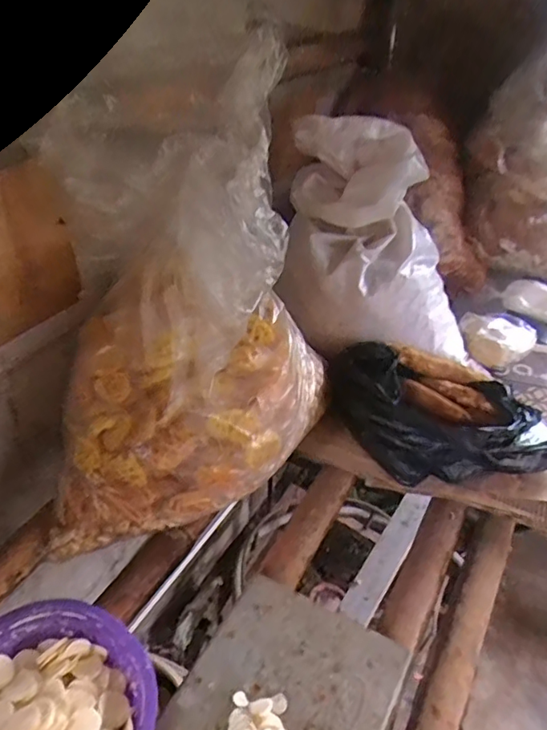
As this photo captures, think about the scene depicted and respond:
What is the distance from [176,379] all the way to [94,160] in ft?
0.913

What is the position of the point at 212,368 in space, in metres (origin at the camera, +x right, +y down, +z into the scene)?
(-0.074, 0.004, 0.659)

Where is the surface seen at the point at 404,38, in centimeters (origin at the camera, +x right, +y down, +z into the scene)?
(33.6, -83.7, 140.5)

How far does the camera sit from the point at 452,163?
121.9cm

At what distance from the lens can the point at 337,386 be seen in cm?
87.2

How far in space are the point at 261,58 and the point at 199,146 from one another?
10.7cm

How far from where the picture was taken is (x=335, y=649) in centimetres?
61.3

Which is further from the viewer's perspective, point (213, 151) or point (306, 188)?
point (306, 188)

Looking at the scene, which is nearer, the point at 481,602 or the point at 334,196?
the point at 481,602

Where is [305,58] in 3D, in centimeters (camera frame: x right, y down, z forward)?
(6.5, -63.2, 113.0)

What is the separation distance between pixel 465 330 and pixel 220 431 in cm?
63.1

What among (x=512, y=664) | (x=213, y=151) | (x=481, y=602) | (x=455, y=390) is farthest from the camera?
(x=512, y=664)

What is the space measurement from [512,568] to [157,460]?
1449mm

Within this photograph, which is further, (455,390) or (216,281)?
(455,390)

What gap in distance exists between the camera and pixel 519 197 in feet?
3.927

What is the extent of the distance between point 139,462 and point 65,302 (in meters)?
0.289

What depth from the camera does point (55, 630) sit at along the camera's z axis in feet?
1.947

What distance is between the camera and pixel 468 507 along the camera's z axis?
78.0cm

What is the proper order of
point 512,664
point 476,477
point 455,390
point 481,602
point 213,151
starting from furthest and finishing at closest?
1. point 512,664
2. point 455,390
3. point 476,477
4. point 481,602
5. point 213,151

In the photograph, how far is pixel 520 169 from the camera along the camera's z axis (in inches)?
48.77

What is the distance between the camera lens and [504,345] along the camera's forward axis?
3.405 ft

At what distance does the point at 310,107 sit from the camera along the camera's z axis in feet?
3.961

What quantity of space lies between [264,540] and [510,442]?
29.28 inches
